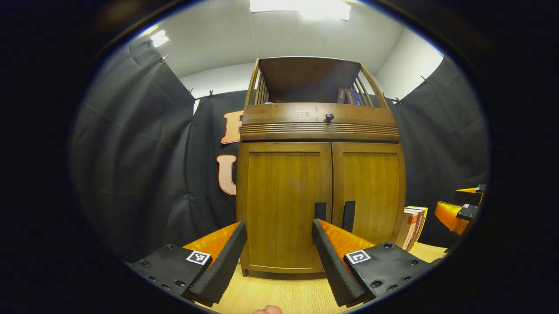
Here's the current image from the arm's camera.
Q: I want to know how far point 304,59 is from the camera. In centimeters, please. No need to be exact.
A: ~57 cm
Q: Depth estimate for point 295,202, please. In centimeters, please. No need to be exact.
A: ~39 cm
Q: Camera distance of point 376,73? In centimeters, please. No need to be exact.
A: ~130 cm
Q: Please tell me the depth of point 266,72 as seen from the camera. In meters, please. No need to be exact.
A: ~0.71 m
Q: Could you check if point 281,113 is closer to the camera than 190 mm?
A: No
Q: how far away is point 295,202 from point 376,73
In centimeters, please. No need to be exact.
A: ~230 cm
